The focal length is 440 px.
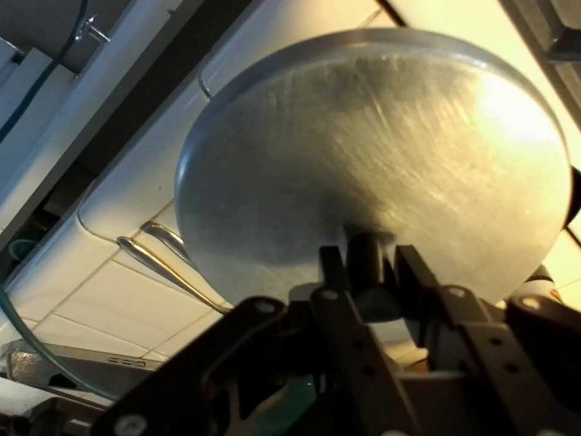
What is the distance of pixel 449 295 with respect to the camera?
12.5 centimetres

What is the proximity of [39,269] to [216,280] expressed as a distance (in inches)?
10.40

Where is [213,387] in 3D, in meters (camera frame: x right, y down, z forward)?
(-0.016, 0.036, 0.093)

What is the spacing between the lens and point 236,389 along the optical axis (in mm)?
104

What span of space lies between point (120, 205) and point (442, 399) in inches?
11.33

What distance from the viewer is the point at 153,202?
1.065ft

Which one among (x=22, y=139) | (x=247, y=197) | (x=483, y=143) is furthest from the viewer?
(x=22, y=139)

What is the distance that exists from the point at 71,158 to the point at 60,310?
0.151 meters

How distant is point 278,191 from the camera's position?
160 millimetres

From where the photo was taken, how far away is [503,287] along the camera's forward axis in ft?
0.611

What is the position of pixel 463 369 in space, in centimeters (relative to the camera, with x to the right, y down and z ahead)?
(3.8, 3.4, 9.9)

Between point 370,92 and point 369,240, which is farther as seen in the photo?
point 369,240

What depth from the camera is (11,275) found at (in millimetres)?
436

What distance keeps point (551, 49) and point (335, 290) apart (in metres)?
0.222

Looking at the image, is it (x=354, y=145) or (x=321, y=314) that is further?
(x=354, y=145)

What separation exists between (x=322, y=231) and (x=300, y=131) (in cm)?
4.4

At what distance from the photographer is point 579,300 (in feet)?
1.462

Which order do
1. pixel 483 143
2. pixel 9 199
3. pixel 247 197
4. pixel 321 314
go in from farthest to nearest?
pixel 9 199, pixel 247 197, pixel 483 143, pixel 321 314

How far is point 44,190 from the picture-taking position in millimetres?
418

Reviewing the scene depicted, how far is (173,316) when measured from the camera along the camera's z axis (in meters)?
0.440

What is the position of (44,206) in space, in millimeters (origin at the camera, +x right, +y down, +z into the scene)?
(-262, -13, 473)

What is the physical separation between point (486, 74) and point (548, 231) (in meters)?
0.073

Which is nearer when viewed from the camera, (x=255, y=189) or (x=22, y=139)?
(x=255, y=189)
